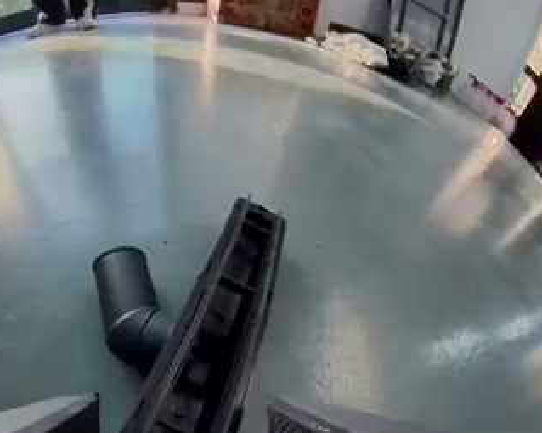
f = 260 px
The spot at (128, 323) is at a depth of 12 centimeters.
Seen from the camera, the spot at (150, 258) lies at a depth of 20 centimeters.
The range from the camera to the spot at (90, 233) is 19 centimeters.
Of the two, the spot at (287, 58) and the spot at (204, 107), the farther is the spot at (287, 58).
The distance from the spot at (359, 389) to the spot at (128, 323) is 18 centimeters.
